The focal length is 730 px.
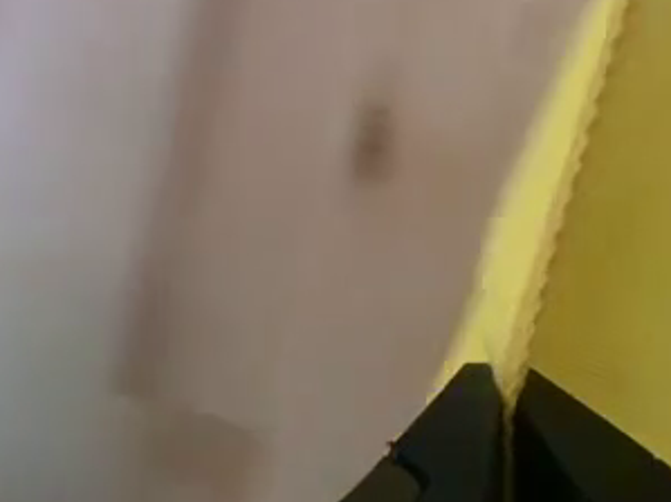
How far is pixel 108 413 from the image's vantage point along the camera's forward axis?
174mm

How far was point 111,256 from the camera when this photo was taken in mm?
173

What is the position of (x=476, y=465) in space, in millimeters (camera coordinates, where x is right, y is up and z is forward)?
(14, -21, 71)

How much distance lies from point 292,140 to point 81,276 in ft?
0.194

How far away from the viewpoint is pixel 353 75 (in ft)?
0.511

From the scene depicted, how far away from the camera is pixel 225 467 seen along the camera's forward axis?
166 mm

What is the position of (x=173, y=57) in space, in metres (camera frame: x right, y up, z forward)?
(-0.035, 0.043, 0.168)

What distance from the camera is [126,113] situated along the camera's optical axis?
17.1cm

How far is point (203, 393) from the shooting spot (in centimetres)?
16.7

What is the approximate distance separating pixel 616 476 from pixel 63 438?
144 mm

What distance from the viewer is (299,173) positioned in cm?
16.0

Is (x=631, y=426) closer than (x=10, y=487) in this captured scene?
Yes

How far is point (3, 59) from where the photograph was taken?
0.180m

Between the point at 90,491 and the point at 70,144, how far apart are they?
8.0 cm

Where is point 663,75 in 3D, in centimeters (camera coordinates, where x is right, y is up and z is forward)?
(6.5, 3.5, 13.7)

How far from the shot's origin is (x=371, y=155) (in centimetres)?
15.5

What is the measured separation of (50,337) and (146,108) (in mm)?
58

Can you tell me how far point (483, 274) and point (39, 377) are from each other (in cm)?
10.7
